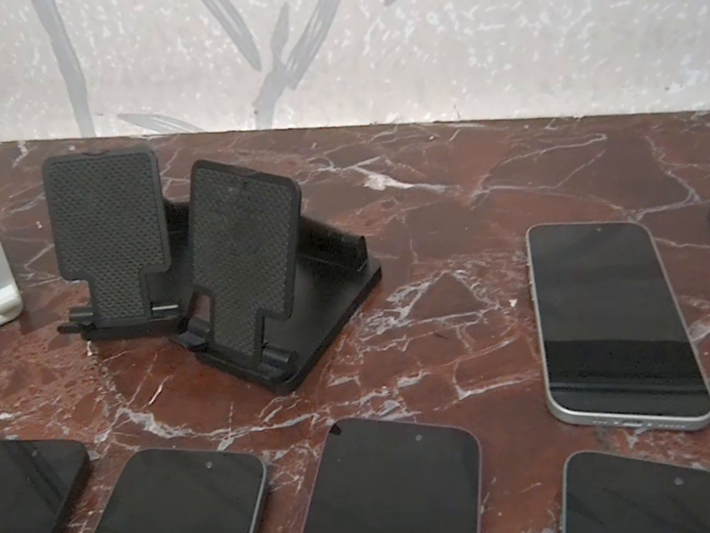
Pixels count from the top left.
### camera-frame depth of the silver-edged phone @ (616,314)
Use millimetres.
336 mm.

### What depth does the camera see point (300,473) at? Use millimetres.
282 mm.

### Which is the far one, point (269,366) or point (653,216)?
Point (653,216).

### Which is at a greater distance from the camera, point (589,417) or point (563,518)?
Point (589,417).

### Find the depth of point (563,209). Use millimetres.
432 mm.

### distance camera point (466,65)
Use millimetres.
575 mm.

